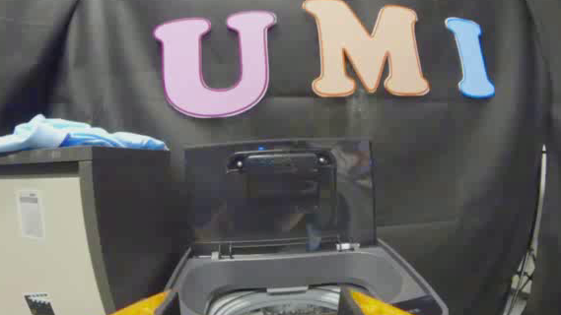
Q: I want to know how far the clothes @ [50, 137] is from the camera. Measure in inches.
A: Roughly 11.5 in.
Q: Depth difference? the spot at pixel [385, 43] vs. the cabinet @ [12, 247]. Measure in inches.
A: Roughly 20.2 in.
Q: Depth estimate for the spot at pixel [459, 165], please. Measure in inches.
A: Roughly 33.0 in.
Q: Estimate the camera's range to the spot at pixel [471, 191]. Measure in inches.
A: Roughly 33.2 in.
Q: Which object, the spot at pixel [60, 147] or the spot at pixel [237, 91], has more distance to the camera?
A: The spot at pixel [237, 91].
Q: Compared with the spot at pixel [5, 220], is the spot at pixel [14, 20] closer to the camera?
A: No.
